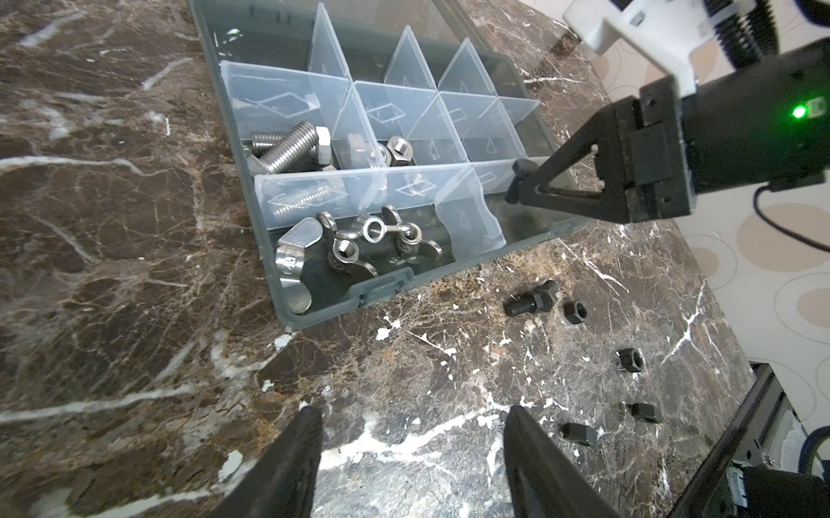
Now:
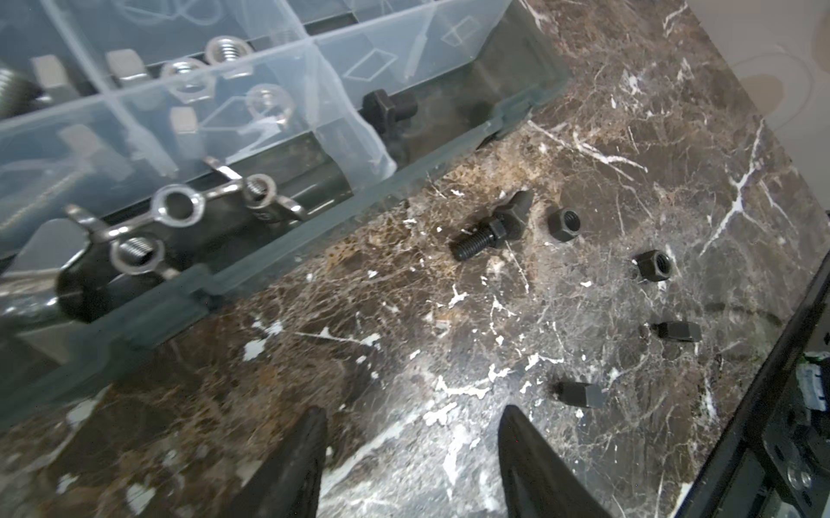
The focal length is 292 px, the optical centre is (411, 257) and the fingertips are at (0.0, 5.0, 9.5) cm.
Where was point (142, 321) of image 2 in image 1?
[377, 290]
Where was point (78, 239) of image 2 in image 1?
[319, 233]
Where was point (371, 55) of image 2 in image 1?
[486, 175]
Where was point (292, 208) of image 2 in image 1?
[437, 250]
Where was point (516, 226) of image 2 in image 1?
[549, 302]
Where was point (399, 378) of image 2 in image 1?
[465, 385]
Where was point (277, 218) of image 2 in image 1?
[413, 253]
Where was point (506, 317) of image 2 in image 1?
[534, 364]
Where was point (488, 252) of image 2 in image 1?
[526, 316]
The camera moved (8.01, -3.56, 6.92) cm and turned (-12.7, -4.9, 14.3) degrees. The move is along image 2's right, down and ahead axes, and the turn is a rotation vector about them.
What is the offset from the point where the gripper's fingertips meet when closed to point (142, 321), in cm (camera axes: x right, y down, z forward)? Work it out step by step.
Same point in image 1: (377, 290)
Lens distortion: small
Corrected for the turn = (377, 290) rotated by (12.7, 4.9, -14.3) degrees = (403, 230)
Parallax in x = 403 − 142 = 261 px
Pixels from centre = 403 − 411 = -8 px
Depth = (focal length × move right − pixels from centre × move ahead) / parallax = (292 × 8.01 − (-8) × 6.92) / 261 = (2338.92 − (-55.36)) / 261 = 2394.28 / 261 = 9.2 cm
Right of the camera = (x − centre x) × depth / focal length = (142 − 411) × 9.2 / 292 = -8.5 cm
Down from the camera = (y − centre y) × depth / focal length = (321 − 257) × 9.2 / 292 = 2.0 cm
From the fingertips = (right, down, depth) − fingertips = (-8.5, 2.0, 9.2) − (0.0, 5.0, 9.5) = (-8.5, -3.0, -0.3) cm
Between the fingers? no
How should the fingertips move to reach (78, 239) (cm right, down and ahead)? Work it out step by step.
Same point in image 1: (319, 233)
Lens distortion: small
Corrected for the turn = (319, 233) rotated by (12.7, 4.9, -14.3) degrees = (332, 189)
Parallax in x = 332 − 78 = 254 px
Pixels from centre = 332 − 411 = -79 px
Depth = (focal length × move right − pixels from centre × move ahead) / parallax = (292 × 8.01 − (-79) × 6.92) / 254 = (2338.92 − (-546.68)) / 254 = 2885.6 / 254 = 11.4 cm
Right of the camera = (x − centre x) × depth / focal length = (78 − 411) × 11.4 / 292 = -13.0 cm
Down from the camera = (y − centre y) × depth / focal length = (239 − 257) × 11.4 / 292 = -0.7 cm
From the fingertips = (right, down, depth) − fingertips = (-13.0, -0.7, 11.4) − (0.0, 5.0, 9.5) = (-13.0, -5.7, 1.9) cm
Between the fingers? no
